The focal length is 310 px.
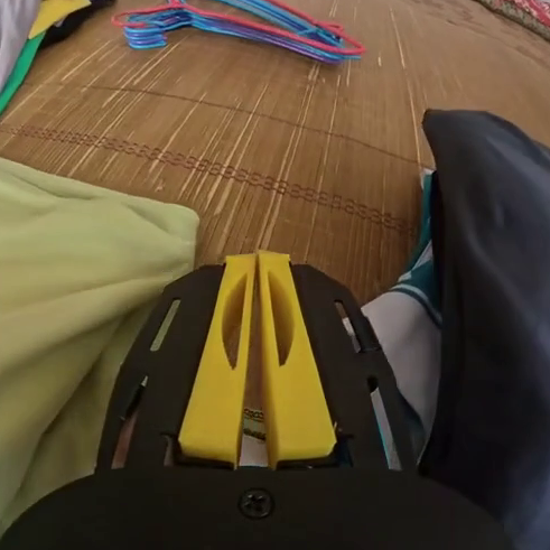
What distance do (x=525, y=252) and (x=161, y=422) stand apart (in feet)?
0.57

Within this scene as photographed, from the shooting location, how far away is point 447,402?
13.8cm

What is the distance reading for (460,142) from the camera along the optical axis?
7.31 inches

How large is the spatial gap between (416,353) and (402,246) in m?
0.12

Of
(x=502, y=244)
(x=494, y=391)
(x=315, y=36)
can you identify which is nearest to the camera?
(x=494, y=391)

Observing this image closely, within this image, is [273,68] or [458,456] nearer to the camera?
[458,456]

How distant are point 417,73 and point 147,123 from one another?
0.44 metres

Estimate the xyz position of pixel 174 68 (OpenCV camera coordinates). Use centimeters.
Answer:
(-13.3, -27.5, 35.1)

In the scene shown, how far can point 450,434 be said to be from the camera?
0.12 m

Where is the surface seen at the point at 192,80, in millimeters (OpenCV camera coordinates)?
(-103, -246, 341)

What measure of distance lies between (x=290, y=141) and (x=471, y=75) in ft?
1.60

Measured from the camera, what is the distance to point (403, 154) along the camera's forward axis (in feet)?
1.07

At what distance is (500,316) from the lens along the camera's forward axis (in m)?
0.12

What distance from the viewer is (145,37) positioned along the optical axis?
355mm

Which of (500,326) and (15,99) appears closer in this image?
(500,326)

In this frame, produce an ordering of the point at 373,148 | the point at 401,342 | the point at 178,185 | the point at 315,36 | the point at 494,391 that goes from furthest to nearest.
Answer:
the point at 315,36 → the point at 373,148 → the point at 178,185 → the point at 401,342 → the point at 494,391

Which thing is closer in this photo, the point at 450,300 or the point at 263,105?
the point at 450,300

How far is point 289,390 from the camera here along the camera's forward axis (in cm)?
7.2

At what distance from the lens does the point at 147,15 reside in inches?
13.81

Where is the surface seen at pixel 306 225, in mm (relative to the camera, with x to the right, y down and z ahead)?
(27, -41, 261)

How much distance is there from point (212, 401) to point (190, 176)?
0.793 feet

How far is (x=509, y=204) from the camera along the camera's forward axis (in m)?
0.15

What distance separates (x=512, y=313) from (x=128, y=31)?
0.54m
